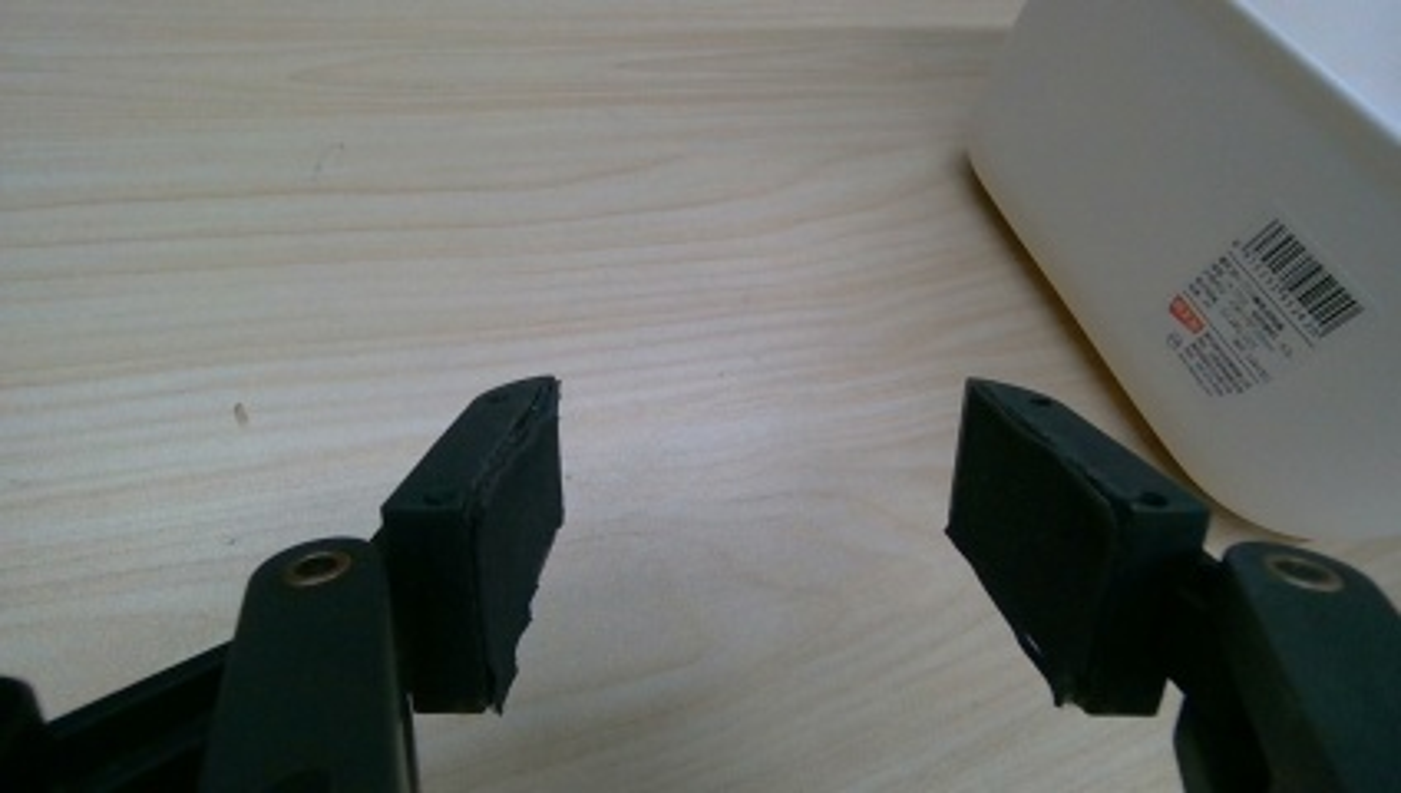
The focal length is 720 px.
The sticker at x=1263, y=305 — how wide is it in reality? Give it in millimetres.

around 34 millimetres

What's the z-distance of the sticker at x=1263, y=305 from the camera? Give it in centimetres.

around 15 centimetres

